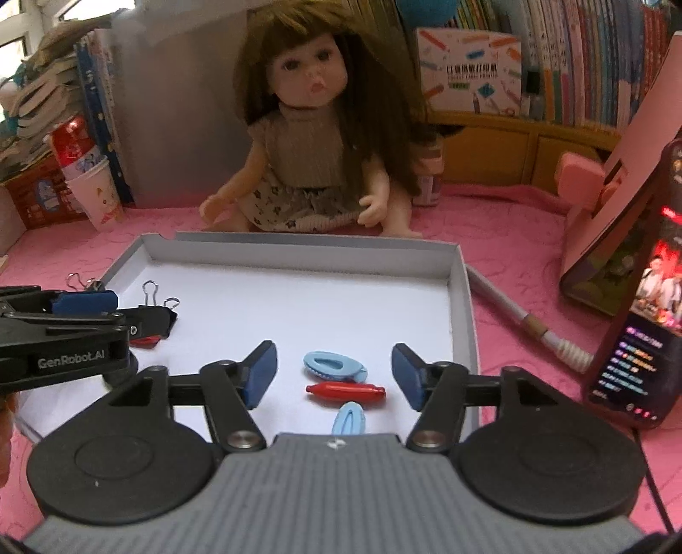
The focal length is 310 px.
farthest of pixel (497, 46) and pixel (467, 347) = Pixel (497, 46).
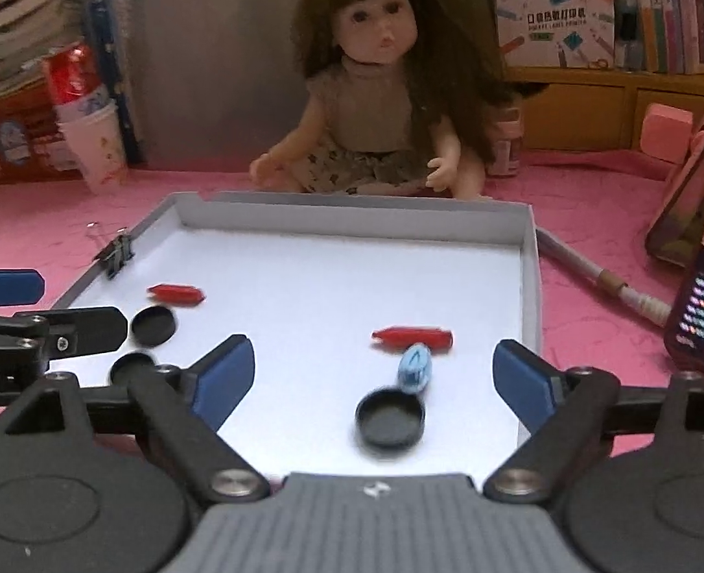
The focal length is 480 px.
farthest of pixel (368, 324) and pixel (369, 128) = Pixel (369, 128).
